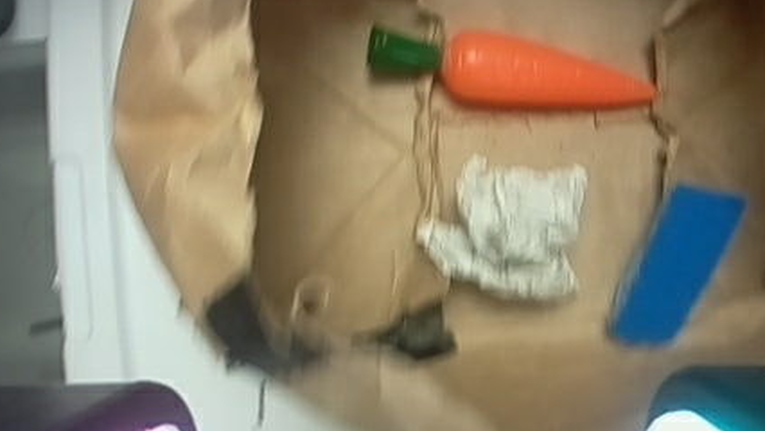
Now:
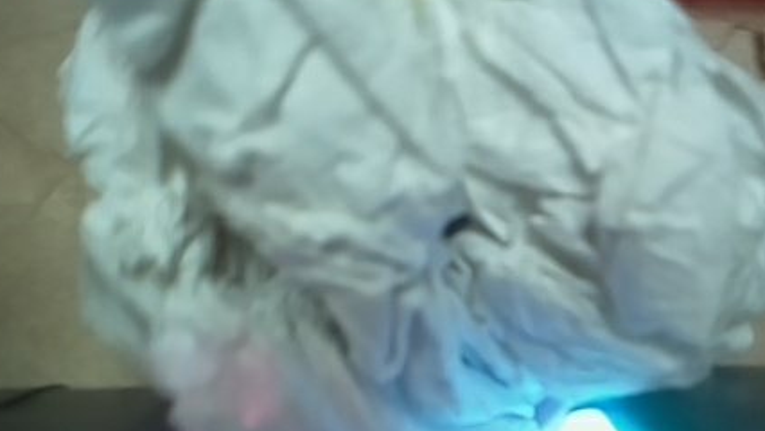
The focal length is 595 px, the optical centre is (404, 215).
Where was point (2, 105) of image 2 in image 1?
[387, 133]
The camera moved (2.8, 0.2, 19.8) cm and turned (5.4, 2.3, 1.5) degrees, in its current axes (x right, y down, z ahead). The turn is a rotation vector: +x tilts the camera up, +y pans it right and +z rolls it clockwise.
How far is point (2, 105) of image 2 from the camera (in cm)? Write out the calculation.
Match in image 1: (387, 133)
Lens distortion: too large to triangulate
Estimated depth ≈ 6.6 cm
